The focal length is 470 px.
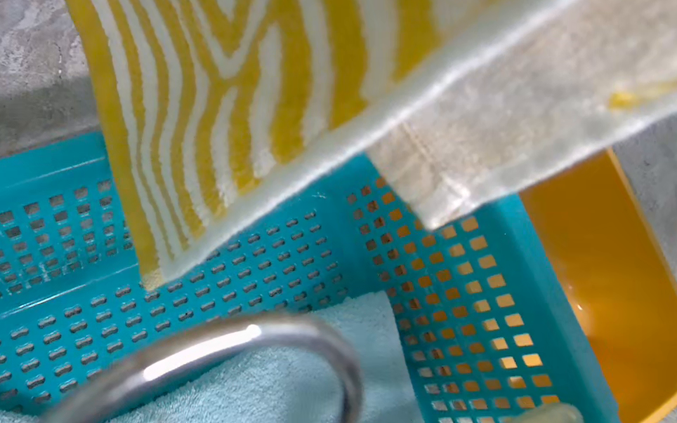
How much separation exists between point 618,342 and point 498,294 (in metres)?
0.184

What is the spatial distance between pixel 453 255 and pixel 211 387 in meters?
0.155

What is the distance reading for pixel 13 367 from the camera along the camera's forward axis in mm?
220

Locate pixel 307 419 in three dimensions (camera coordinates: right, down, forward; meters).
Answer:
(-0.019, 0.109, 0.262)

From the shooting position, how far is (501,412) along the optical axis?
28.9 cm

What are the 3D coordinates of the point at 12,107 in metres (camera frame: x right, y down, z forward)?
(-0.198, -0.060, 0.254)

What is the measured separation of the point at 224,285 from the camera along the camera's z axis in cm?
29.2

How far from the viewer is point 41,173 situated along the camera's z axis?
0.550ft

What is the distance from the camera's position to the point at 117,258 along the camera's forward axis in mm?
259

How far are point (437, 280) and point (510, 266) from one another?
0.141 feet

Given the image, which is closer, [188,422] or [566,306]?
[188,422]

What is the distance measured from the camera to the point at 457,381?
1.001ft

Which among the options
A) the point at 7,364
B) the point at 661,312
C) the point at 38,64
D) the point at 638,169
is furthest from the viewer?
the point at 638,169

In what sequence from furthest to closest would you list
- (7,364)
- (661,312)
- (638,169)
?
1. (638,169)
2. (661,312)
3. (7,364)

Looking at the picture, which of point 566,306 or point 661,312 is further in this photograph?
point 661,312

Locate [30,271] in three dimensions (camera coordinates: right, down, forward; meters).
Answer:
(-0.161, 0.029, 0.217)

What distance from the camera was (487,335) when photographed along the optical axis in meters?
0.289

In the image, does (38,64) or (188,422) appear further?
(38,64)

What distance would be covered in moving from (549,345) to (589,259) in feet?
0.608

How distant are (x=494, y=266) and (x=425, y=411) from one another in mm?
103

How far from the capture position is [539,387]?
0.274 m

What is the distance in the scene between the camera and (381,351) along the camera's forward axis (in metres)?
0.299

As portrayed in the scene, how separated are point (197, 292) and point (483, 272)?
16.4 centimetres
